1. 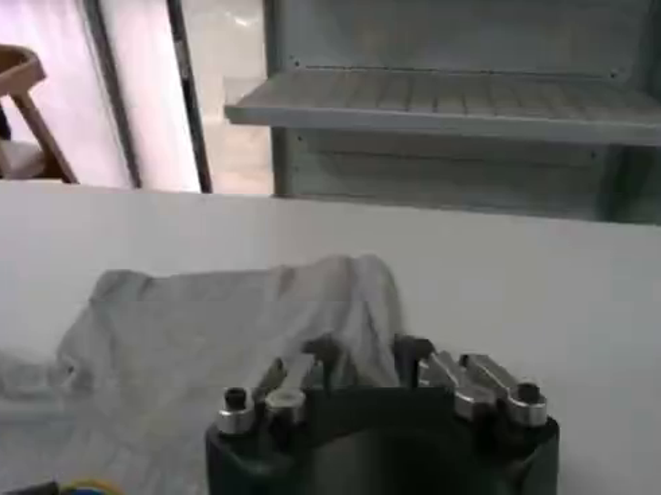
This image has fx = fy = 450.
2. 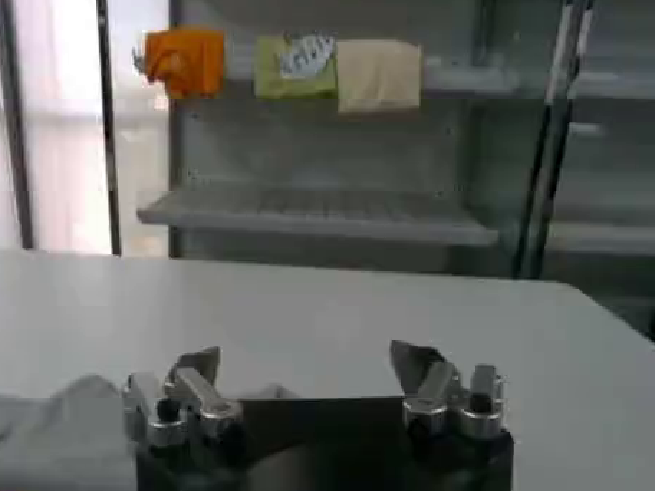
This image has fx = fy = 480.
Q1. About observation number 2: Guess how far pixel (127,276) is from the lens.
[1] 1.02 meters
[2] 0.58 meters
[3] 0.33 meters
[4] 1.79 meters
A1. [2] 0.58 meters

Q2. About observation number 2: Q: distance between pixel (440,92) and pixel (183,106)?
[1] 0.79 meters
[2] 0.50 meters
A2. [1] 0.79 meters

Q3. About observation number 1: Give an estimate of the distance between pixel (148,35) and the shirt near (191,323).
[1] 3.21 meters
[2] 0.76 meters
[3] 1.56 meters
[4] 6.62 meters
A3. [3] 1.56 meters

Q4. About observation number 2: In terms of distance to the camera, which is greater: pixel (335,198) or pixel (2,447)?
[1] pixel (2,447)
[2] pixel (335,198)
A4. [2] pixel (335,198)

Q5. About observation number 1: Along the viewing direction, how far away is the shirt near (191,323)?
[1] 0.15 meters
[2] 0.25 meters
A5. [2] 0.25 meters

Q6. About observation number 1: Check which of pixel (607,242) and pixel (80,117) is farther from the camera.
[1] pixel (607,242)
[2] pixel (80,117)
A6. [2] pixel (80,117)

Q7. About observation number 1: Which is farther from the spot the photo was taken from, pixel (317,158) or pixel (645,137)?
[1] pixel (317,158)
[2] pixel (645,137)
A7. [1] pixel (317,158)

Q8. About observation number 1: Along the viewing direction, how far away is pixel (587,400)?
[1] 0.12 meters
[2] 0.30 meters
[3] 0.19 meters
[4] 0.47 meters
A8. [3] 0.19 meters

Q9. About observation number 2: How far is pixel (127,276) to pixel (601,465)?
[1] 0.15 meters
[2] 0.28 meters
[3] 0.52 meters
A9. [3] 0.52 meters

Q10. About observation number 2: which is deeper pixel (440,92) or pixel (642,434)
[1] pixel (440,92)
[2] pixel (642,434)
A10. [1] pixel (440,92)

